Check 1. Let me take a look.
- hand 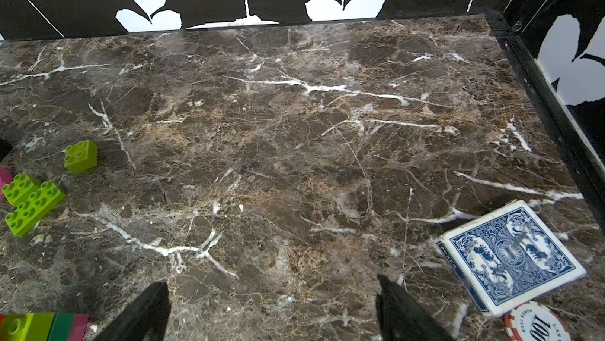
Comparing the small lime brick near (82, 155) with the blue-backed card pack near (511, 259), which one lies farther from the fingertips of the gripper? the small lime brick
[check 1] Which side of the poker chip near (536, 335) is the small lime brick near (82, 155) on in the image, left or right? left
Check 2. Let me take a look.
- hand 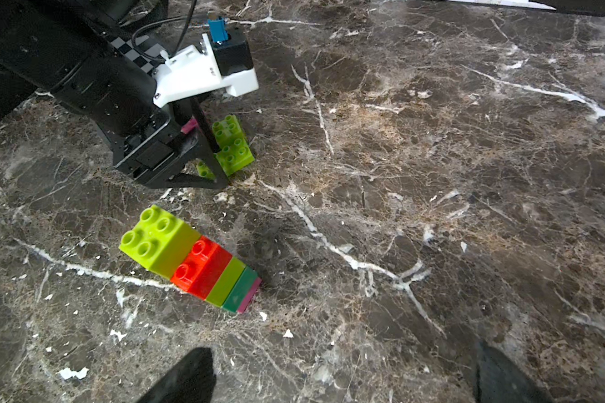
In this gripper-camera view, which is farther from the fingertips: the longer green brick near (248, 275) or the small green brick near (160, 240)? the longer green brick
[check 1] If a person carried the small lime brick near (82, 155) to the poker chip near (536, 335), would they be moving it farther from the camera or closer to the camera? closer
